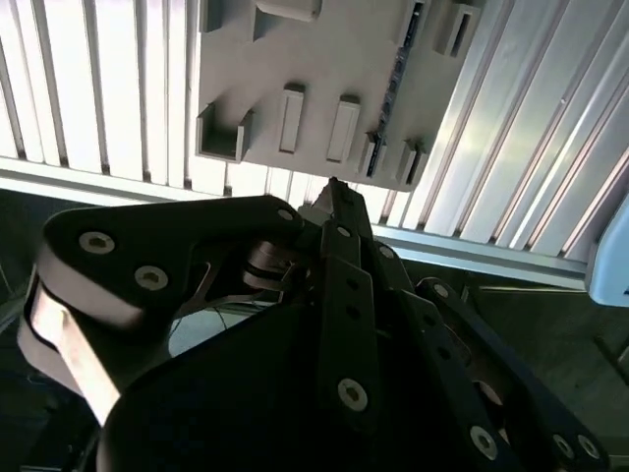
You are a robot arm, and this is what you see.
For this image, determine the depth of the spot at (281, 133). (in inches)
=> about 13.1 inches
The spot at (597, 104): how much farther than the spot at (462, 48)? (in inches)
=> about 1.8 inches
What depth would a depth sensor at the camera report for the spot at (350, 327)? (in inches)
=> about 3.2 inches
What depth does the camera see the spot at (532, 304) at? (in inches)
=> about 53.2 inches
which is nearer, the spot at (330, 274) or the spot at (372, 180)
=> the spot at (330, 274)
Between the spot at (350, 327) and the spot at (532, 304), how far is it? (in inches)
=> about 58.9 inches
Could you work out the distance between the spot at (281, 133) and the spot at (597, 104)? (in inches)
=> about 10.6 inches
